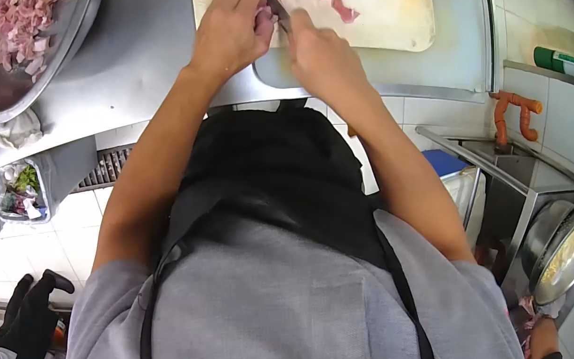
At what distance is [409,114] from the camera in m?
1.374

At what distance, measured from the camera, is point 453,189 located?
43.81 inches

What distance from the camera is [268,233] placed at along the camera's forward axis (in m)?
0.222

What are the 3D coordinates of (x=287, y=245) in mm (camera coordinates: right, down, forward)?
(1, 48, 207)

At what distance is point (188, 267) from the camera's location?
20.1 centimetres

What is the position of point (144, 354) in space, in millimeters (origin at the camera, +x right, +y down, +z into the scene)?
(-90, 110, 143)

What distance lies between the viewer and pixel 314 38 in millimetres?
292

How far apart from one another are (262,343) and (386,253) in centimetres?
11.9

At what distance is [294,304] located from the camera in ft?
0.549

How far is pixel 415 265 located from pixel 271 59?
31.1cm

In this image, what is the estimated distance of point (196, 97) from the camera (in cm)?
31.1

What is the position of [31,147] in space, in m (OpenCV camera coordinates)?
(-0.466, -0.084, 0.378)

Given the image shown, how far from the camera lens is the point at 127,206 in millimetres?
266

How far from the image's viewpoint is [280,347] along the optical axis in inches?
5.78

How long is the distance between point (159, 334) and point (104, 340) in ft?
0.182
